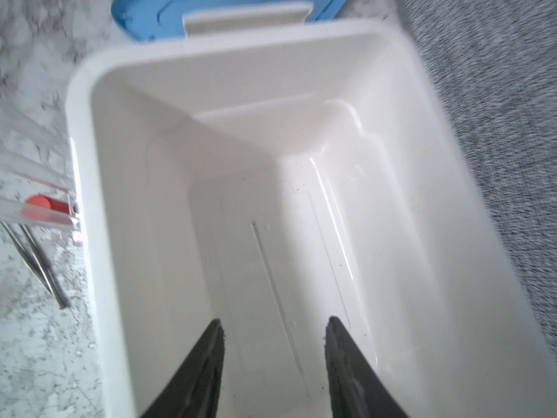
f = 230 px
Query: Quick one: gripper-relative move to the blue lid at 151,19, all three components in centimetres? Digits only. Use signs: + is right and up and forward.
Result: -16.9, 15.4, 35.6
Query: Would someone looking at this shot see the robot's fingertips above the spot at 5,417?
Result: yes
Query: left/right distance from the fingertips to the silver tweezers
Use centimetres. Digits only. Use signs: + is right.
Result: -25.9
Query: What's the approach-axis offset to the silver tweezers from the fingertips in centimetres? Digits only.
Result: 14.4
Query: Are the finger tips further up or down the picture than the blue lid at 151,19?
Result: down
